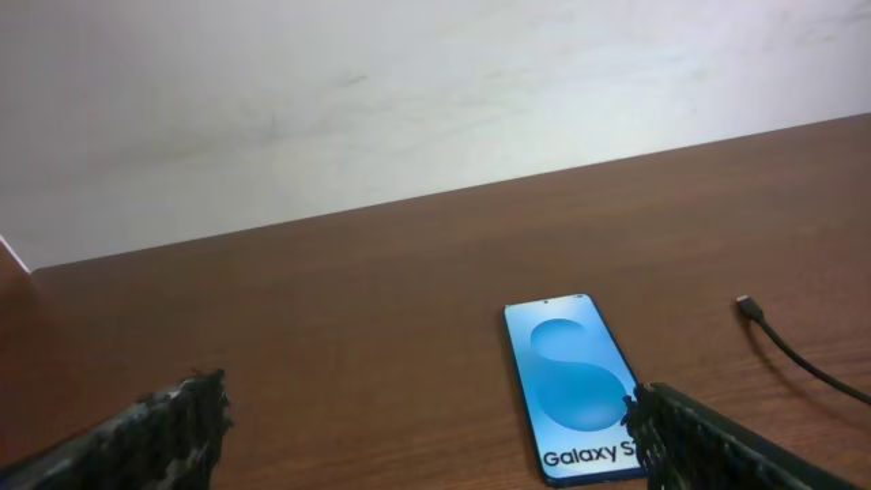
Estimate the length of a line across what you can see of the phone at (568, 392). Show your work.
Physical size ~ 7.4 cm
Opposite edges: (525, 402), (633, 378)
Apparent size = sqrt((633 - 525)**2 + (402 - 378)**2) = 111 px
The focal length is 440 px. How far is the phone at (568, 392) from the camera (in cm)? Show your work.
Distance from the camera = focal length * physical size / apparent size = 440 * 7.4 / 111 = 29.3 cm
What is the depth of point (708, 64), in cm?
57.3
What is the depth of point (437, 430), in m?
0.291
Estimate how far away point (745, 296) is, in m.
0.347
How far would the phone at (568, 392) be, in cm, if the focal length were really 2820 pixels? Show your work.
Distance from the camera = focal length * physical size / apparent size = 2820 * 7.4 / 111 = 188.0 cm
